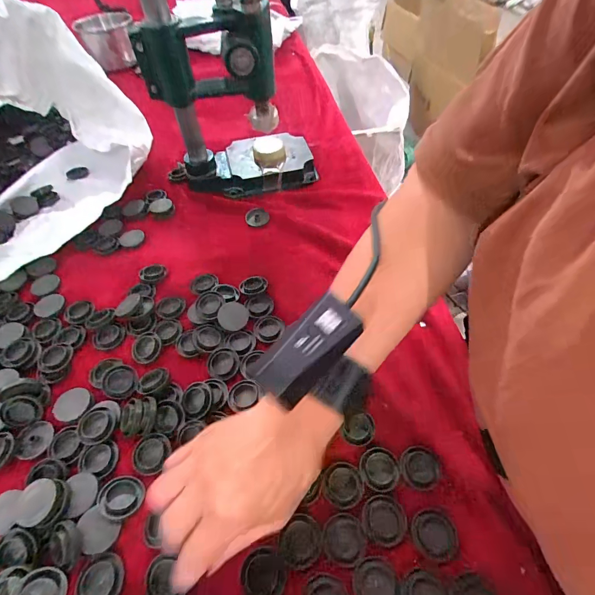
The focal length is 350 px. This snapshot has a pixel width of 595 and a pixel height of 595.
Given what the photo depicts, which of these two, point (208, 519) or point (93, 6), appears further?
point (93, 6)

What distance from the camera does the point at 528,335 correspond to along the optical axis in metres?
0.17

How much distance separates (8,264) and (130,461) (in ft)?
1.04

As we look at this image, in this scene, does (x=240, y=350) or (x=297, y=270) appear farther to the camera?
(x=297, y=270)

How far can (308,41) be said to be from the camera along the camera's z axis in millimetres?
1164

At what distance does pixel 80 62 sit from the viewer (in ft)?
1.76

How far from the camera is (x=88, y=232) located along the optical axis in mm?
483

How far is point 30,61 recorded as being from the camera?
51.4cm

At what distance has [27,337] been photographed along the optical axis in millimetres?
384

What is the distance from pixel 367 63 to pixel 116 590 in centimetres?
109.7

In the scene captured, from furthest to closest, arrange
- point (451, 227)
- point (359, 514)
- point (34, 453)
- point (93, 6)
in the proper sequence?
point (93, 6) > point (34, 453) > point (359, 514) > point (451, 227)

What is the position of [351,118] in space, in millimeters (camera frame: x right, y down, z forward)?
(161, -528, 1050)

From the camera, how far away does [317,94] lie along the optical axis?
0.71 metres

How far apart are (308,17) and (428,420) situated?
48.24 inches

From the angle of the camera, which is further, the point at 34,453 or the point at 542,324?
the point at 34,453

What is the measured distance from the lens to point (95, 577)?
0.26m

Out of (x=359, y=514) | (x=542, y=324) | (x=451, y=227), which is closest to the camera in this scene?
(x=542, y=324)

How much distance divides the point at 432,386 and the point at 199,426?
21.3 cm

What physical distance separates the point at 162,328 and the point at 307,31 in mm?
1156

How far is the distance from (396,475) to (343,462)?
0.04m

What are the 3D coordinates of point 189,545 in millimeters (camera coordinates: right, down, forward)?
(-64, 147, 210)

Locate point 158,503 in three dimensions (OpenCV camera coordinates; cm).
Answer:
(-8.7, 13.0, 22.3)

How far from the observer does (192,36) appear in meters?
0.41
